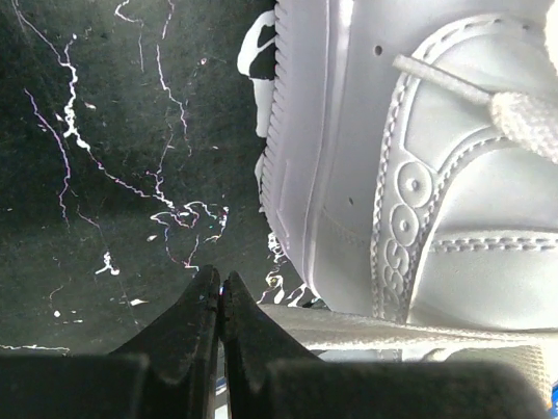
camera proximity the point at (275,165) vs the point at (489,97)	the point at (489,97)
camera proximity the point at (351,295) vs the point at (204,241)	the point at (351,295)
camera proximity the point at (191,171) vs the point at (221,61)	the point at (221,61)
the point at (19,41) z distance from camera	9.3cm
